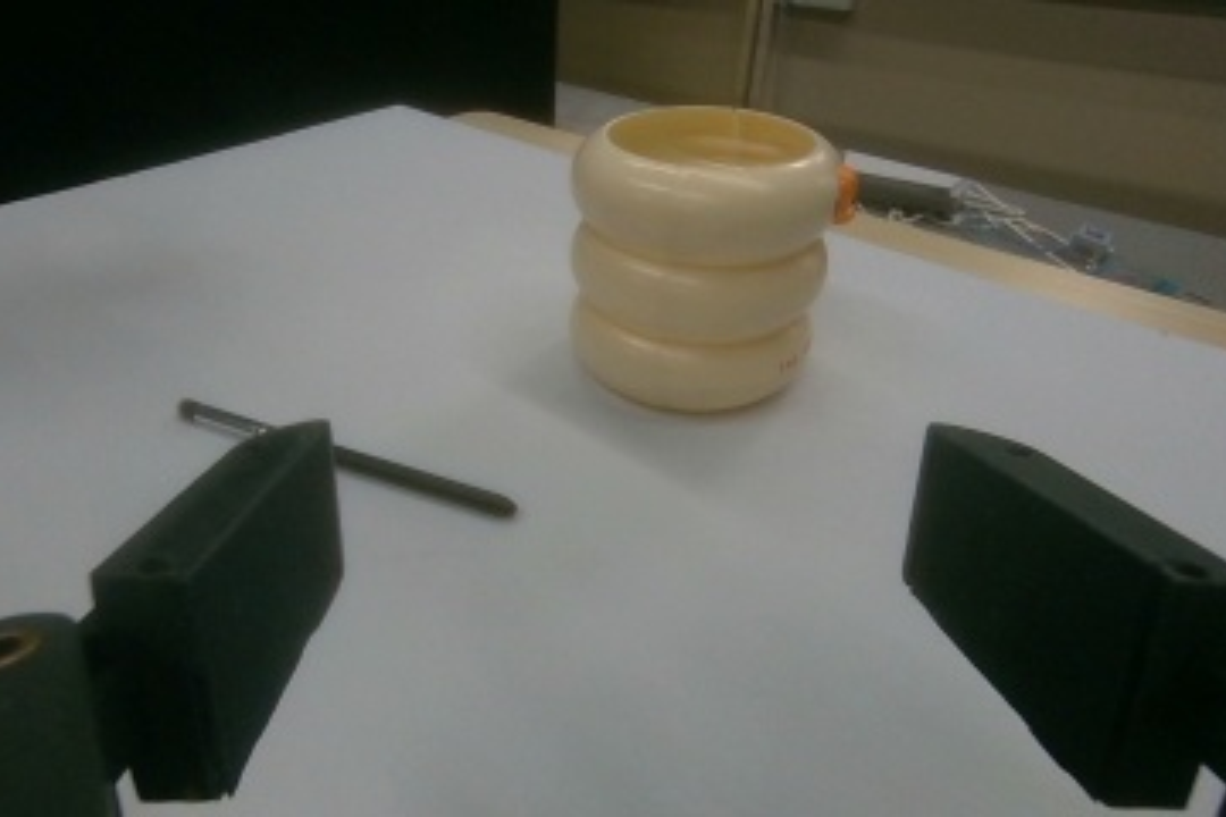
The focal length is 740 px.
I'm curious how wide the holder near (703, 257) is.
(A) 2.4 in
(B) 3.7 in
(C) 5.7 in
(B)

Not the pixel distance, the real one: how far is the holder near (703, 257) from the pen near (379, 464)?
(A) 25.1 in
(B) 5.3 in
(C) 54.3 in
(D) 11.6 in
(B)

